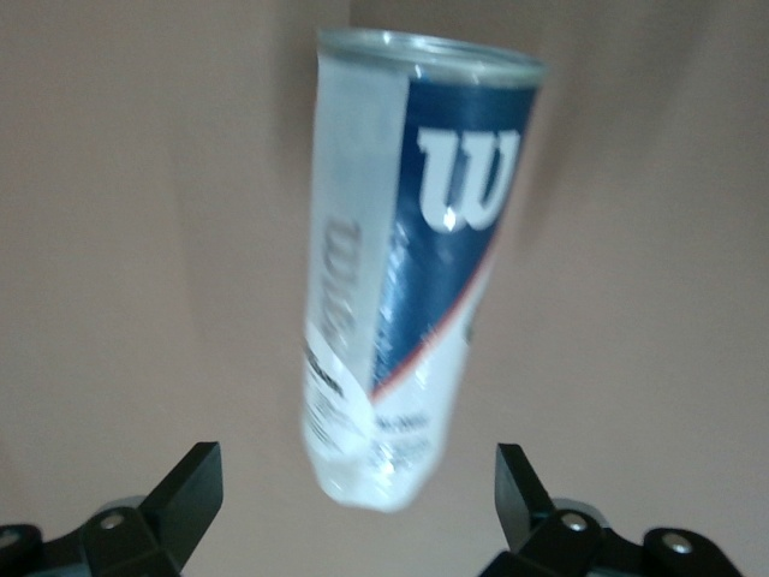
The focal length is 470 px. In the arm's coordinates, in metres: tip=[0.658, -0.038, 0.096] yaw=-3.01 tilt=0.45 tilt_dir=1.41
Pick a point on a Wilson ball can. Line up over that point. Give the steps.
Wilson ball can: pixel (409, 277)
Going straight down, the gripper lands at: (372, 411)
Offset right in the picture: about 0.015 m
Offset up in the picture: about 0.064 m
Picture right, in the arm's axes = (cos(yaw), sin(yaw)) = (cos(-3.01), sin(-3.01)) = (-0.991, -0.131)
Picture up, in the arm's axes = (-sin(yaw), cos(yaw)) = (0.131, -0.991)
Move = offset right * picture right + offset up * picture up = 0.015 * (-0.991, -0.131) + 0.064 * (0.131, -0.991) = (-0.006, -0.065) m
New position = tip + move = (0.658, -0.038) + (-0.006, -0.065) = (0.652, -0.103) m
Distance to move = sqrt((-0.006)^2 + (-0.065)^2) = 0.065 m
Lined up to begin with (within 0.02 m)? 0.065 >= 0.02, so no
